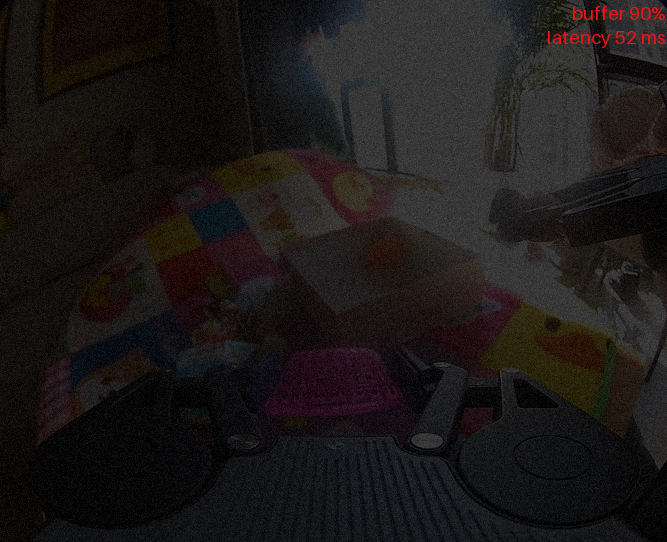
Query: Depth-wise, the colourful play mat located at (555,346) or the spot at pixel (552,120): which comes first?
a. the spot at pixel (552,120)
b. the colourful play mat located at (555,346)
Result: b. the colourful play mat located at (555,346)
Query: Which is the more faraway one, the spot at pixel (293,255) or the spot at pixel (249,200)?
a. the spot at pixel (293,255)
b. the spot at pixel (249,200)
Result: b. the spot at pixel (249,200)
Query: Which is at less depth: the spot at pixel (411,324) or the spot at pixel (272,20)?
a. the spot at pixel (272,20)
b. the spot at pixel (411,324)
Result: b. the spot at pixel (411,324)
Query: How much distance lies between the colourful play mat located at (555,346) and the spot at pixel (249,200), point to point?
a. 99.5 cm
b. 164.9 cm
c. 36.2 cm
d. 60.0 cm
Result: d. 60.0 cm
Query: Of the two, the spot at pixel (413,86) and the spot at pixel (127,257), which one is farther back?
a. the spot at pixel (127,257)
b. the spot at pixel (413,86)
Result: b. the spot at pixel (413,86)
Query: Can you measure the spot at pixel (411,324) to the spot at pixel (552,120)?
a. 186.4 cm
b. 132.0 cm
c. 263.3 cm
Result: a. 186.4 cm
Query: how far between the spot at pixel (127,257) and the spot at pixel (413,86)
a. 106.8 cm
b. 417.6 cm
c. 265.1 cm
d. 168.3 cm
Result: c. 265.1 cm
